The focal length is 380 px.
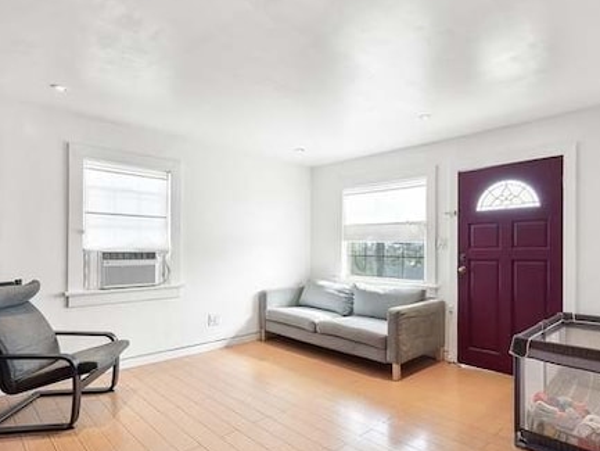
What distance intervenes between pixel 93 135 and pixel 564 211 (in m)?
4.25

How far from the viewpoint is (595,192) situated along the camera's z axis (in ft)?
9.95

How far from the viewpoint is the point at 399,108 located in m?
3.25

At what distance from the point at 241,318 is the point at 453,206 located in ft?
9.13

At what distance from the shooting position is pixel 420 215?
425 centimetres

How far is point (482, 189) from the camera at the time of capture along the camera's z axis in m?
3.73

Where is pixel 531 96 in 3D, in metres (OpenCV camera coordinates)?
(1.77, -0.98, 2.92)

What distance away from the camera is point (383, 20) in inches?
80.1

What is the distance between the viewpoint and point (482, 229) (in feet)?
12.1

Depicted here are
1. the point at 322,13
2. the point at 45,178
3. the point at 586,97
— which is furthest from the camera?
the point at 45,178

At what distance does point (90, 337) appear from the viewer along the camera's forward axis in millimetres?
3570

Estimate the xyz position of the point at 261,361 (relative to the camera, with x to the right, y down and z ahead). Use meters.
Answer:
(-0.40, 1.44, 3.99)

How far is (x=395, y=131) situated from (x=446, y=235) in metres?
1.20

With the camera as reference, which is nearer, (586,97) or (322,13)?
(322,13)

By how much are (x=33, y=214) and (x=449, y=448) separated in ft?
12.0

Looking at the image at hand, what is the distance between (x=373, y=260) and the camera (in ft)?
15.6

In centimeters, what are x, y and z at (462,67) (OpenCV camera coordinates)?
(105, -101, 251)

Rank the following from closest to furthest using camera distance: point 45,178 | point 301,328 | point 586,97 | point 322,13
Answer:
point 322,13 < point 586,97 < point 45,178 < point 301,328

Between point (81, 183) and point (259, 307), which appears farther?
point (259, 307)

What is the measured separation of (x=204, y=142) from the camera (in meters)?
4.46

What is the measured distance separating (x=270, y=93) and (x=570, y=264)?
2829mm

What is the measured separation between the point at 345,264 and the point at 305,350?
49.0 inches

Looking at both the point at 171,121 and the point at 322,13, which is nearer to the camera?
the point at 322,13
